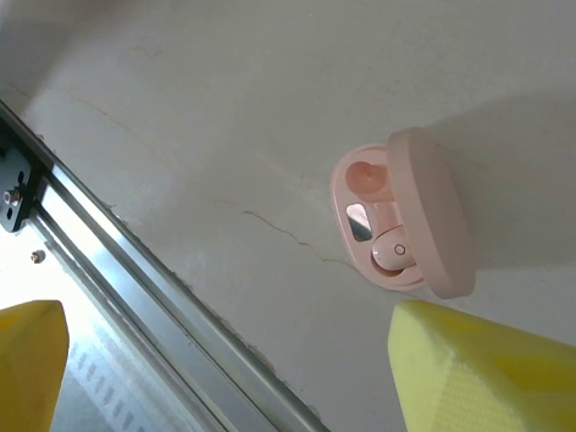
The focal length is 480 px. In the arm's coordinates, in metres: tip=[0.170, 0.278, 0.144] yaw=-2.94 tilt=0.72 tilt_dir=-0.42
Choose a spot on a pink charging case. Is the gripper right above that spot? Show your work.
Pink charging case: at (402, 214)
Going straight down, the gripper lands at: (398, 223)
Error right in the image ≈ 0.010 m
Error up in the image ≈ 0.010 m
Image right, in the arm's axes = (cos(yaw), sin(yaw)) = (cos(-2.94), sin(-2.94)) = (-0.980, -0.200)
Image up, in the arm's axes = (-sin(yaw), cos(yaw)) = (0.200, -0.980)
Move = error right × image right + error up × image up = 0.010 × (-0.980, -0.200) + 0.010 × (0.200, -0.980) = (-0.008, -0.012) m
Goal = tip + move = (0.170, 0.278) + (-0.008, -0.012) = (0.162, 0.266) m
Length of the move = √((-0.008)² + (-0.012)²) = 0.014 m
Lined up (within 0.02 m)? 0.014 < 0.02, so yes
